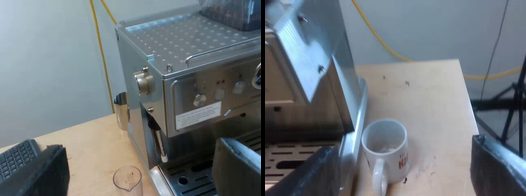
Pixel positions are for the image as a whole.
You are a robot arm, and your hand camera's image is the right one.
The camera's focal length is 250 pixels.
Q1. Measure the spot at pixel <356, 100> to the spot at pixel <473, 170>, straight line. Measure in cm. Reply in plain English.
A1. The distance separating the spot at pixel <356, 100> and the spot at pixel <473, 170> is roughly 45 centimetres.

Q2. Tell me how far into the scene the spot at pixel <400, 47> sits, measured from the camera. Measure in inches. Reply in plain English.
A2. Relative to the camera, the spot at pixel <400, 47> sits at a depth of 51 inches.

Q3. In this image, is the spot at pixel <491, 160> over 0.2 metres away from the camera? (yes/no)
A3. no

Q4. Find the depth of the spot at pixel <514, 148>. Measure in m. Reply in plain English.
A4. Looking through the camera, the spot at pixel <514, 148> is about 1.39 metres away.

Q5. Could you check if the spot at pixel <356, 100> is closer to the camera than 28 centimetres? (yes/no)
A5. no

